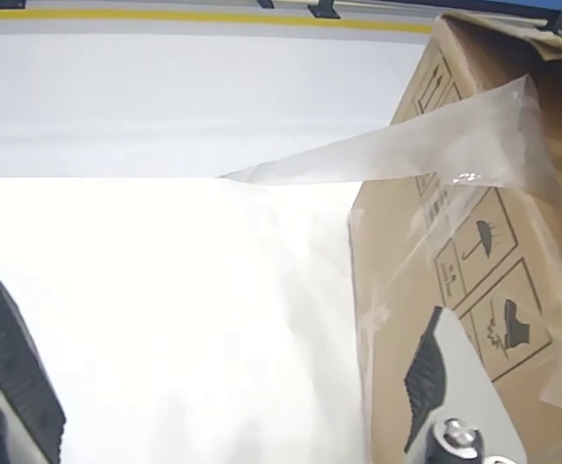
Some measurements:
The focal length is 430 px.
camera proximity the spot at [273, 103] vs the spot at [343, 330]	spot at [343, 330]
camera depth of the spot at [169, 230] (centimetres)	32.8
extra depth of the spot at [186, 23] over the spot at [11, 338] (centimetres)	188.9
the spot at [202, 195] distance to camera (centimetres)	36.0
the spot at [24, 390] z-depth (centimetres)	8.9
